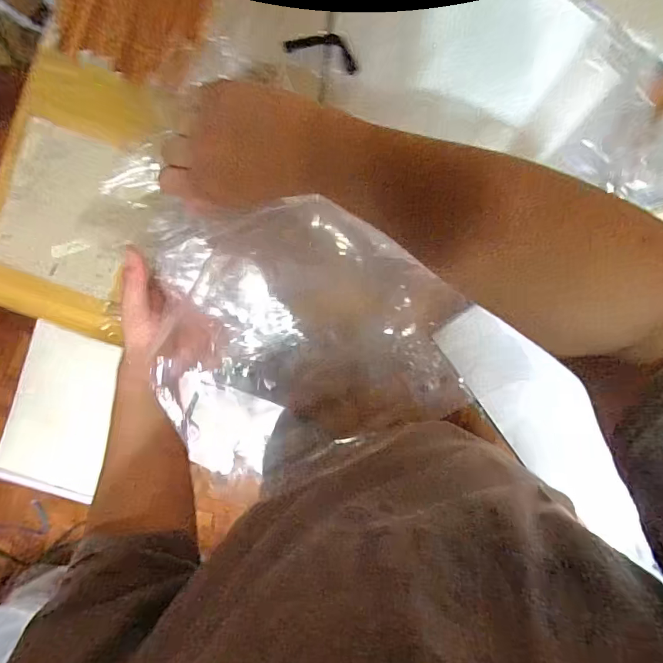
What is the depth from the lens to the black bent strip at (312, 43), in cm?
39.7
